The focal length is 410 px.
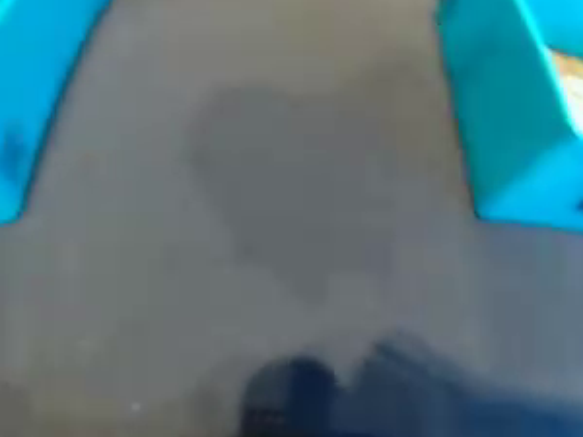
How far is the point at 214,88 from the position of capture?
36.9cm

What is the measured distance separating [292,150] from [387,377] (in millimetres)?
200

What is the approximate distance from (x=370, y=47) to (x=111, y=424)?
417mm

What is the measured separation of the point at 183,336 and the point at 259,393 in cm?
6.7

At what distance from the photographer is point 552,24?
0.435 meters

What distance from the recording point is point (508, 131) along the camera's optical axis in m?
0.296

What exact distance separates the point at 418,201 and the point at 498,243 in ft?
0.274

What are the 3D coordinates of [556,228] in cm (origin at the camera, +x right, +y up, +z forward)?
(26.1, 0.0, 34.9)

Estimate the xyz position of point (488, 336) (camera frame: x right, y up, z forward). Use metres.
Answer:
(0.160, -0.095, 0.296)

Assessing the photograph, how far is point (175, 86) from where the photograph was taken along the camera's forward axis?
0.367 metres

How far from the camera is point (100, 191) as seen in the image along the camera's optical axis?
1.044ft

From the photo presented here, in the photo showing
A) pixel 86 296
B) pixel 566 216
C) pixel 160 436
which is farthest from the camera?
pixel 566 216

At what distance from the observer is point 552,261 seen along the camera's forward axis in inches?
13.12

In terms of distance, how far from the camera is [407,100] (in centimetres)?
38.9

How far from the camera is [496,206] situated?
12.52 inches

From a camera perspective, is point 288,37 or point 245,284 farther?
point 288,37

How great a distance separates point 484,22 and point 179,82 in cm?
28.7

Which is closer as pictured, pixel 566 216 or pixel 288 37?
pixel 566 216

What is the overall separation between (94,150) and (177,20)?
0.570 ft

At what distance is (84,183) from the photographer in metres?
0.321

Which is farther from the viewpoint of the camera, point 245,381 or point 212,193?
point 212,193

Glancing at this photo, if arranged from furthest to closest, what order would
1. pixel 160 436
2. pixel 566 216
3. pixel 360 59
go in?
pixel 360 59 > pixel 566 216 > pixel 160 436

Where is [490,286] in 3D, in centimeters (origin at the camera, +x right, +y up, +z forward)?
(16.8, -5.5, 31.5)
